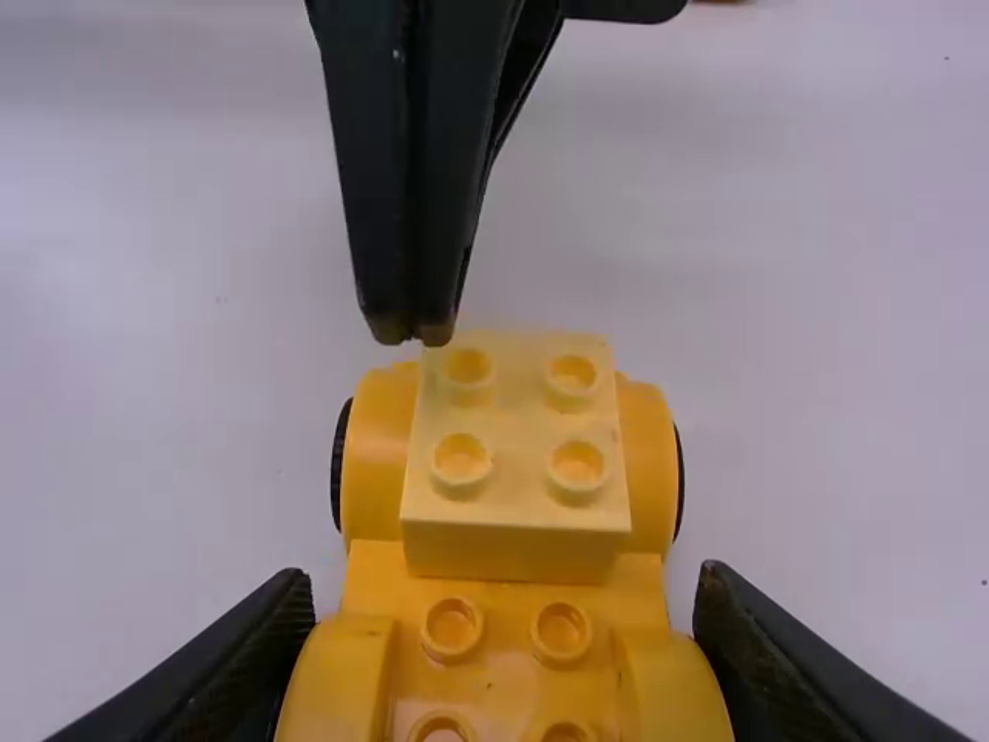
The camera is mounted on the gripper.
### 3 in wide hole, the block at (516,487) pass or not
Yes

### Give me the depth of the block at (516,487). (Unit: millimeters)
85

